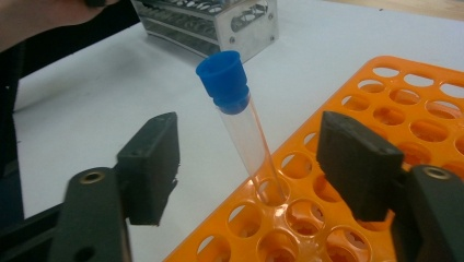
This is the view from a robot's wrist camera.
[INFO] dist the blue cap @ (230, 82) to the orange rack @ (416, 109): 13.9 centimeters.
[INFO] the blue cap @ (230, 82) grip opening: 1.5 centimeters.
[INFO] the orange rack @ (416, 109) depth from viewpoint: 15.1 centimeters.
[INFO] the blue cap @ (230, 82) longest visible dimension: 2.3 centimeters.
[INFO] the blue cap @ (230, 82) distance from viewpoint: 8.0 centimeters.
